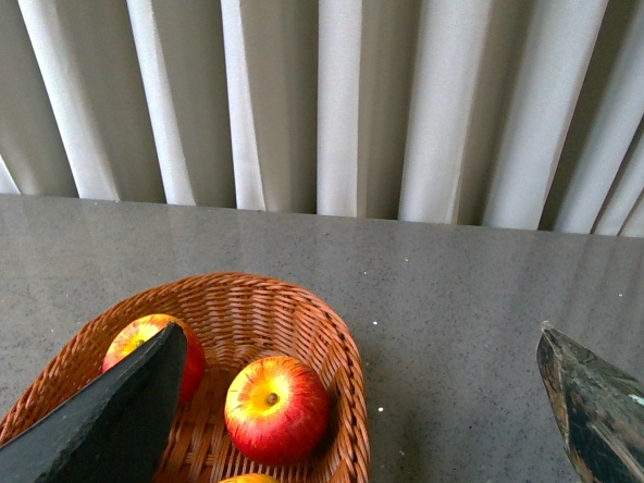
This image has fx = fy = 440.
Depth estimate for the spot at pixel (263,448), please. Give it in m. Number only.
0.269

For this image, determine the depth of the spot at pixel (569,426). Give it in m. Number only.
0.086

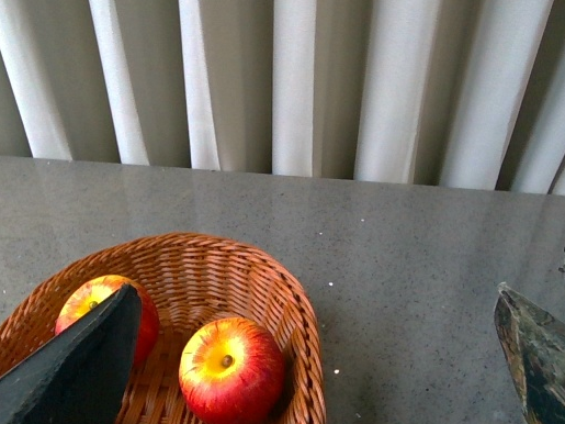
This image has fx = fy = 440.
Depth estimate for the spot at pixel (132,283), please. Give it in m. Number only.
0.342

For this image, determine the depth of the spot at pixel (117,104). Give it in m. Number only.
0.637

